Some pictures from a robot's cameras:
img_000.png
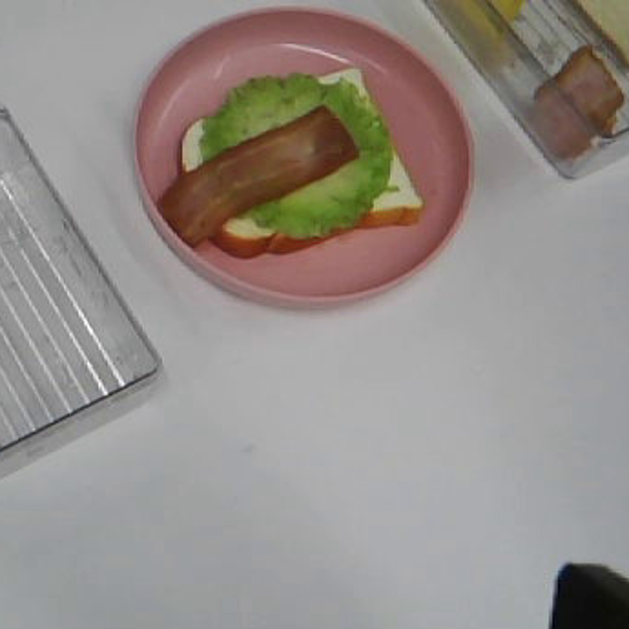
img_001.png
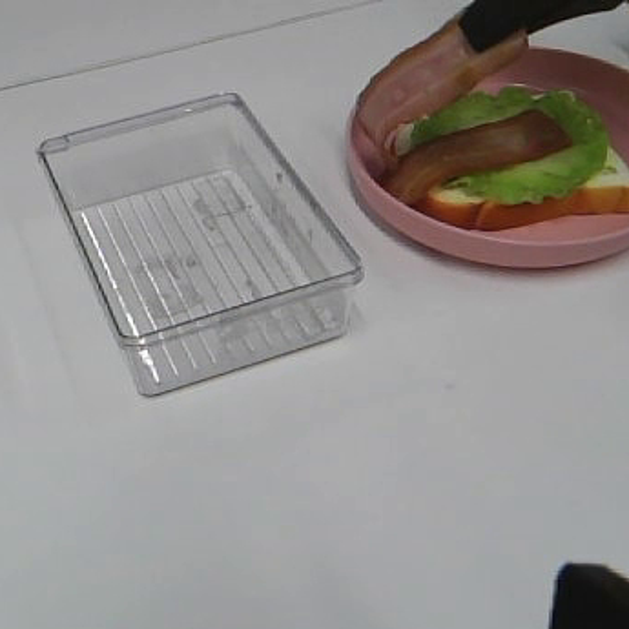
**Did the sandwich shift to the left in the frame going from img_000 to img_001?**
no

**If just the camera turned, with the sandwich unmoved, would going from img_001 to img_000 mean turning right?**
yes

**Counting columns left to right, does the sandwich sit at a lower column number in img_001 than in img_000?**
no

